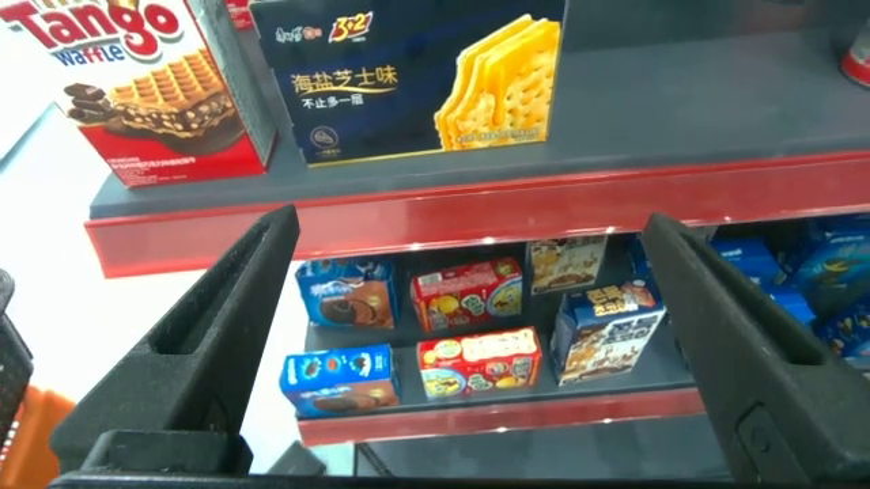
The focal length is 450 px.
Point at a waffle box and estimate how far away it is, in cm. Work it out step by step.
Position in the image: (418, 76)
Opposite edges: (277, 82), (553, 82)
Size in pixels = 553 - 277 = 276 px
Real size ≈ 15.2 cm
Distance from the camera = focal length * real size / size in pixels = 450 * 15.2 / 276 = 24.8 cm
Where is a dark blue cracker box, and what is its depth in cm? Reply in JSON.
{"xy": [608, 318], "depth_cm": 45.7}
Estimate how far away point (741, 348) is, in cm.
8.5
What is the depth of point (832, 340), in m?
0.540
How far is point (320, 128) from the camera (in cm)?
26.3
